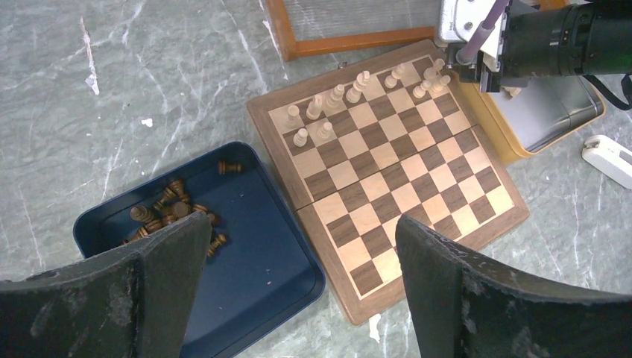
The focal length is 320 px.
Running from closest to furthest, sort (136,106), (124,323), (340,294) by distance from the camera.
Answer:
(124,323) → (340,294) → (136,106)

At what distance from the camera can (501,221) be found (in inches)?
16.64

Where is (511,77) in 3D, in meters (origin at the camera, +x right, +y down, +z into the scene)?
(0.189, -0.100, 0.306)

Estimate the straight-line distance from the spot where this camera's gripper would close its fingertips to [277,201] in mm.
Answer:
222

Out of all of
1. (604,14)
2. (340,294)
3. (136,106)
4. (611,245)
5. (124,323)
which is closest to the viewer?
(124,323)

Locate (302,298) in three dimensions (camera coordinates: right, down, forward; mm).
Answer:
(-13, 131, 358)

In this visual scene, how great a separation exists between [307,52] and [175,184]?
233 millimetres

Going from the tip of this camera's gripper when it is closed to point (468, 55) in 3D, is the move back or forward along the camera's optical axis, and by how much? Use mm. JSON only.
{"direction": "forward", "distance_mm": 110}

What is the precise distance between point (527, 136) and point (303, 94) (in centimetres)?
35.5

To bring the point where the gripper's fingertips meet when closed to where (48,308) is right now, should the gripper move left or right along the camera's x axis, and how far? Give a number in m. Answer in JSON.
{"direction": "left", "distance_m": 0.044}

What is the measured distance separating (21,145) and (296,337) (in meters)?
0.367

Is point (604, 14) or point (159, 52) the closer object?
point (604, 14)

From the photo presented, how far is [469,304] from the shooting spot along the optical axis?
0.078 m

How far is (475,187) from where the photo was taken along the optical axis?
0.425m

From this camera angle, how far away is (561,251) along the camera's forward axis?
1.513 feet

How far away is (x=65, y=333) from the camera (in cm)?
6.4

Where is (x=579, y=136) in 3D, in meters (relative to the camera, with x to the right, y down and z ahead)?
(0.431, -0.073, 0.519)

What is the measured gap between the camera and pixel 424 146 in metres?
0.422

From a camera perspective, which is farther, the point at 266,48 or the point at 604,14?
the point at 266,48

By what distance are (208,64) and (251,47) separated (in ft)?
0.205

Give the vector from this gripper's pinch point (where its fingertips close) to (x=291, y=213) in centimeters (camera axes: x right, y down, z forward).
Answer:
(-2.0, 1.8, 19.9)

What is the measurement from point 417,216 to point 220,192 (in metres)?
0.240

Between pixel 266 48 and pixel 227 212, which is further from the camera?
pixel 266 48

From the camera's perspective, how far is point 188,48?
1.348ft

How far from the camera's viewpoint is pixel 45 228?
332 mm

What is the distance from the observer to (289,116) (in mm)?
366

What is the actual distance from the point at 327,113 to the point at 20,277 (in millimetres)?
370
